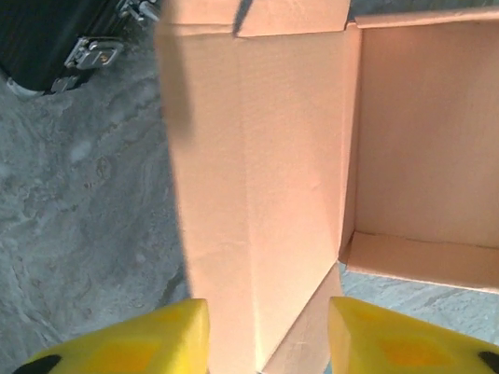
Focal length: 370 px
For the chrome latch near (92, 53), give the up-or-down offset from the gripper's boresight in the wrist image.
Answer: Around 4.4 centimeters up, I think.
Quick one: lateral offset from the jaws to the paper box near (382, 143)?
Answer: Close to 7.7 centimeters to the right.
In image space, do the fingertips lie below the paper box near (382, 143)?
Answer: Yes.
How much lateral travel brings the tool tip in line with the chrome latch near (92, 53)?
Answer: 11.5 centimeters to the left or so.
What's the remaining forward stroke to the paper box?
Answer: That'd be 16.1 centimeters.
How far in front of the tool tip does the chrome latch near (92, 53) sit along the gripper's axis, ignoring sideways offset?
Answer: 18.2 centimeters ahead.
